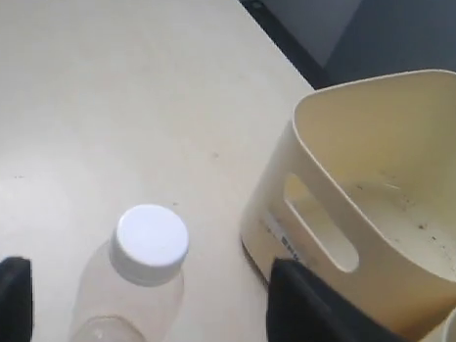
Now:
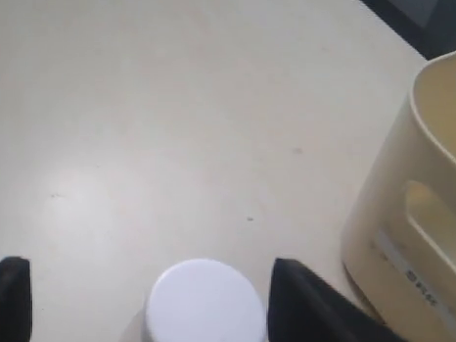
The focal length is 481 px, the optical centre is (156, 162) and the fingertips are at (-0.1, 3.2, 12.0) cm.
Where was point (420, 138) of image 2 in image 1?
[296, 145]
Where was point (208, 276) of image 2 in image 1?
[154, 214]
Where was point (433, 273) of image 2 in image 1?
[298, 238]
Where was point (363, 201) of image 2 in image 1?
[257, 190]
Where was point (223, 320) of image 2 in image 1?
[163, 238]
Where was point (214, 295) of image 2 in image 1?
[157, 224]
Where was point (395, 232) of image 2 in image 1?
[276, 211]
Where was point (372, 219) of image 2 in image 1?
[261, 204]
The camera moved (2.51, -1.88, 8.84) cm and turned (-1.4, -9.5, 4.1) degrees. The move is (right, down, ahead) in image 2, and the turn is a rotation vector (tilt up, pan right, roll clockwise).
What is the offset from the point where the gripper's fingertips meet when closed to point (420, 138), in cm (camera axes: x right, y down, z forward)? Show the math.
Match in image 1: (296, 145)
Lens distortion: small, but the point shifts too little to triangulate reliably
Depth by eye ≈ 23.1 cm
Right of the camera ≈ 12.5 cm
Down from the camera ≈ -1.1 cm
From the fingertips = (right, down, depth) − fingertips = (12.5, -1.1, 23.1) − (-0.1, 3.2, 12.0) = (12.6, -4.3, 11.1) cm
Is that point where the fingertips would close? no
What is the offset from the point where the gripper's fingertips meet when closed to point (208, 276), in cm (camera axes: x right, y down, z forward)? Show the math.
Match in image 1: (154, 214)
Lens distortion: small
Without the rotation = (154, 214) rotated by (1.4, 9.5, -4.1) degrees = (238, 200)
Disparity in y = 200 − 276 = -76 px
Pixels from centre = 200 − 162 = 38 px
Depth = (focal length × move down − pixels from centre × move ahead) ÷ disparity = (481 × (-1.88) − 38 × 8.84) ÷ (-76) = (-904.28 − 335.92) ÷ (-76) = -1240.2 ÷ (-76) = 16.3 cm
Right of the camera = (x − centre x) × depth ÷ focal length = (208 − 156) × 16.3 ÷ 481 = 1.8 cm
Down from the camera = (y − centre y) × depth ÷ focal length = (276 − 162) × 16.3 ÷ 481 = 3.9 cm
From the fingertips = (right, down, depth) − fingertips = (1.8, 3.9, 16.3) − (-0.1, 3.2, 12.0) = (1.9, 0.7, 4.3) cm
Is that point where the fingertips would close? no
